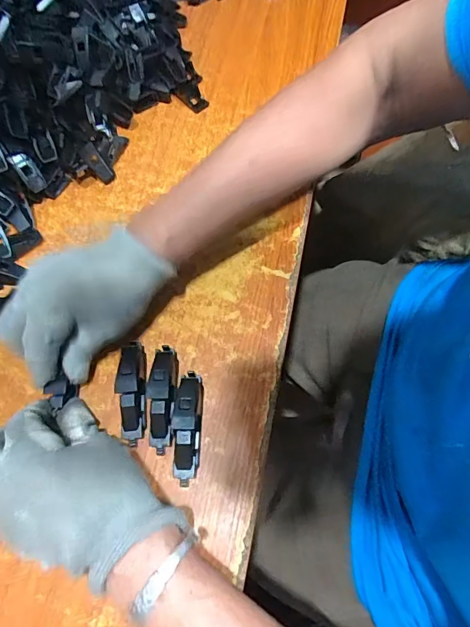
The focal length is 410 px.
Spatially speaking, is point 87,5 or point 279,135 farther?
point 87,5

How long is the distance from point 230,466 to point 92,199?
28.7 centimetres

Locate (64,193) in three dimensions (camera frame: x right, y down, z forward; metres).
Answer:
(-0.173, -0.122, 0.417)

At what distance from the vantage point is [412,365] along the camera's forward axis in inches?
14.72

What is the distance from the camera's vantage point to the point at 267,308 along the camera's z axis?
1.163 ft

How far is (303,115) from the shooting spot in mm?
297

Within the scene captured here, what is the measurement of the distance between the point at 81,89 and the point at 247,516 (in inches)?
16.57

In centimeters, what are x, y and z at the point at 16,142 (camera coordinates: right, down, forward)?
(-20.7, -16.2, 39.1)

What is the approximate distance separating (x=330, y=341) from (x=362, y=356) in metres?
0.044

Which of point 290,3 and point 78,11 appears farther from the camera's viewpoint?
point 290,3

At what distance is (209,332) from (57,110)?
0.908 feet

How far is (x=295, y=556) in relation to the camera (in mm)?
366

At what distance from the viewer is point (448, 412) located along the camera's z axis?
306mm

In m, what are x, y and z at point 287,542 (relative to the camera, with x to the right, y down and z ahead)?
(0.046, 0.204, 0.366)

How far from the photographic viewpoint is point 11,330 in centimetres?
30.1

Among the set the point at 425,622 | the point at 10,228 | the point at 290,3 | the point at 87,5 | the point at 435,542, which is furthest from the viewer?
the point at 290,3

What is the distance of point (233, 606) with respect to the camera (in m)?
0.233

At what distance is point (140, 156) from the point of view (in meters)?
0.432

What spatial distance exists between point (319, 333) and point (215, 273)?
18.8cm

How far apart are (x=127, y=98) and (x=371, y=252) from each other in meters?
0.377

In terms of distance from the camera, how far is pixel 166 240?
30.8 cm

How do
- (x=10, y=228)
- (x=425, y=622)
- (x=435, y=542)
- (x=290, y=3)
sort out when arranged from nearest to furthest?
(x=435, y=542) < (x=425, y=622) < (x=10, y=228) < (x=290, y=3)

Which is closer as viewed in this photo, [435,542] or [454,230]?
[435,542]
